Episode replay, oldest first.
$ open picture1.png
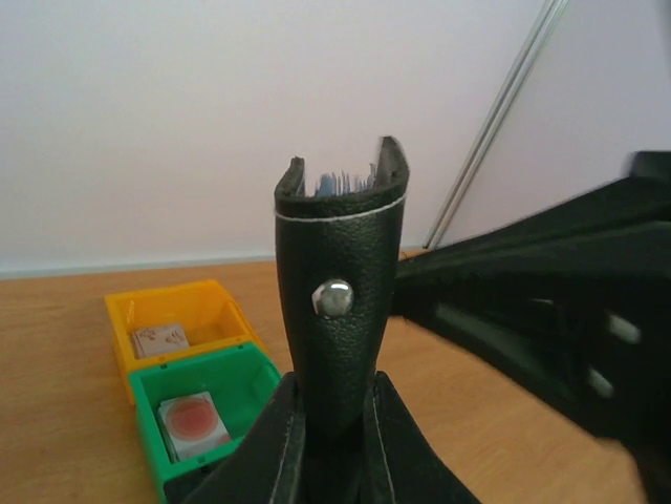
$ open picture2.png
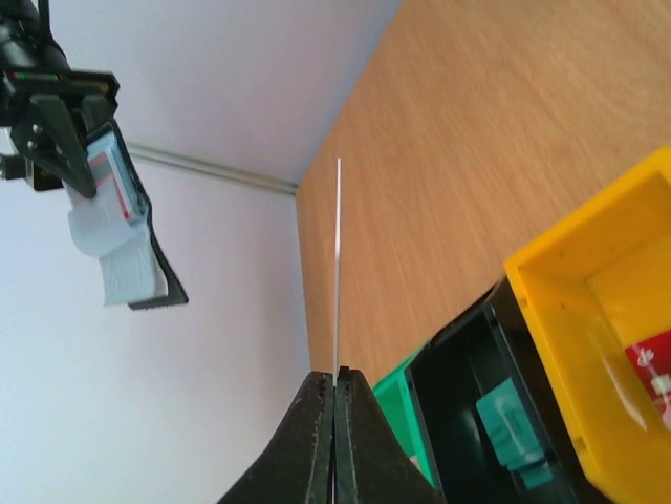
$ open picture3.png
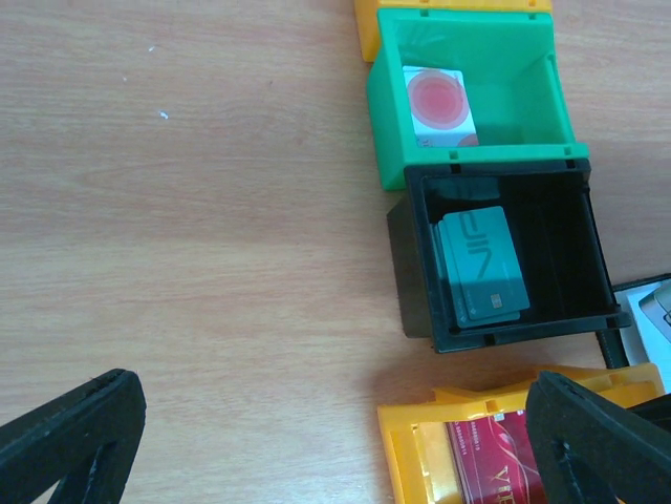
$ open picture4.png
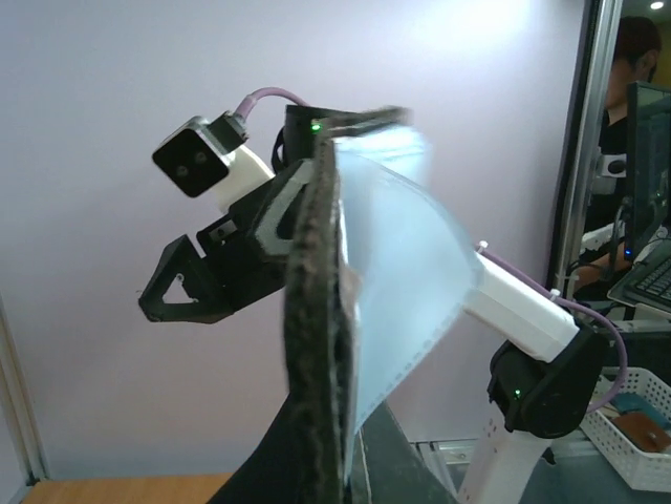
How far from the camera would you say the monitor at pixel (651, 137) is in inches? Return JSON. {"result_in": 24.0}
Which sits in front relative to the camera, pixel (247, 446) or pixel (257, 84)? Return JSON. {"result": "pixel (257, 84)"}
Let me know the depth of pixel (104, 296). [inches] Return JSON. {"result_in": 28.4}
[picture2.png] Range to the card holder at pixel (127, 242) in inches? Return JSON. {"result_in": 13.2}
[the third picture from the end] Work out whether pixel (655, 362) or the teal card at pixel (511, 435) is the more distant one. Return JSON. {"result": "teal card at pixel (511, 435)"}
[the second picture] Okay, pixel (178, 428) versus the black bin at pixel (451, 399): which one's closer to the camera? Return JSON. {"result": "black bin at pixel (451, 399)"}
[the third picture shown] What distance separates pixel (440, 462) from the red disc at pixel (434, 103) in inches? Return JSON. {"result_in": 10.9}
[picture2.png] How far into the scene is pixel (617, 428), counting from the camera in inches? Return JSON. {"result_in": 9.3}
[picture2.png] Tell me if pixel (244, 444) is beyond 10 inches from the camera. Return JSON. {"result": true}
